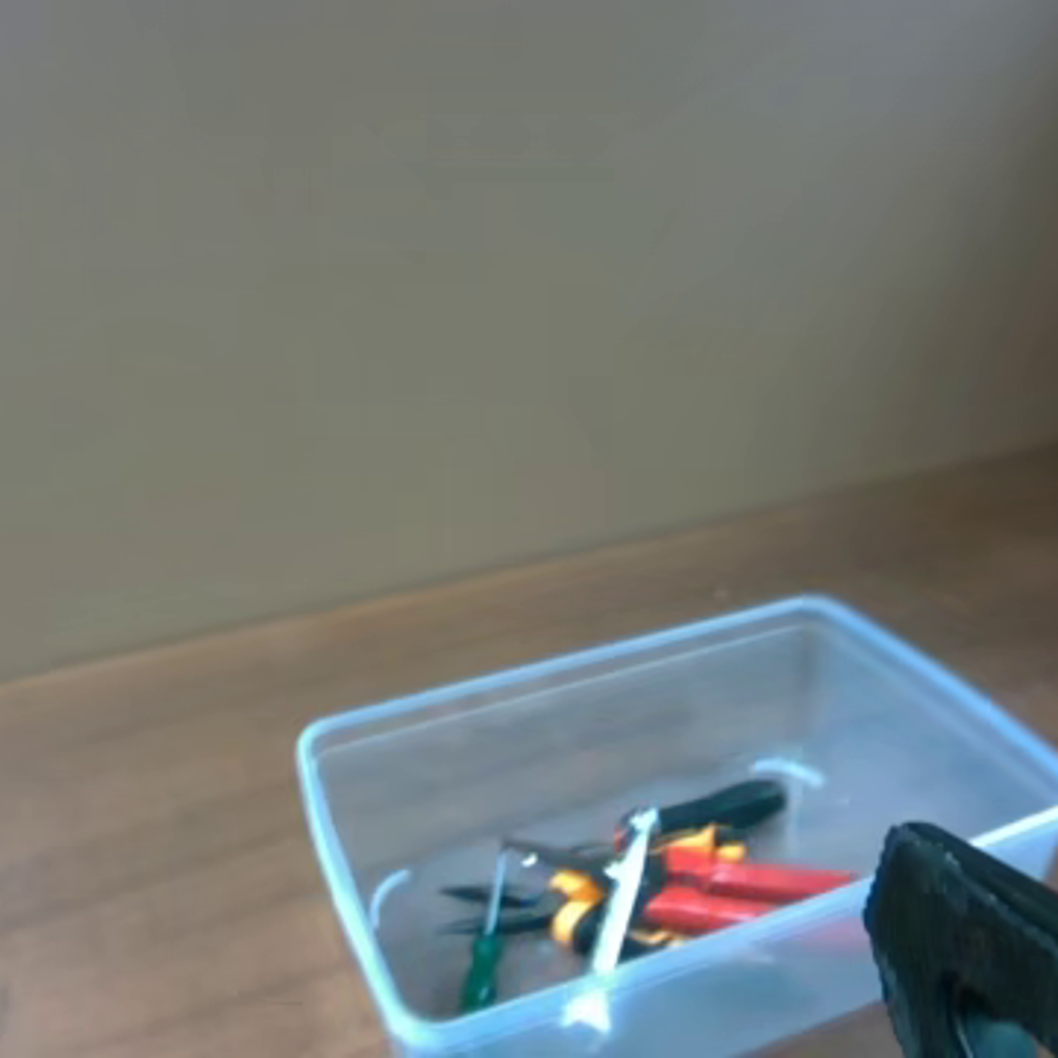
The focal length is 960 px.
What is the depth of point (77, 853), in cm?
53.4
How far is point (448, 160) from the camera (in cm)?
63.9
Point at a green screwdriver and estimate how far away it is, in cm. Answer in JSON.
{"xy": [489, 944], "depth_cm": 43.8}
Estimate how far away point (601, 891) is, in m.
0.458
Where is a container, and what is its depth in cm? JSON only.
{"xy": [783, 692], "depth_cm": 54.8}
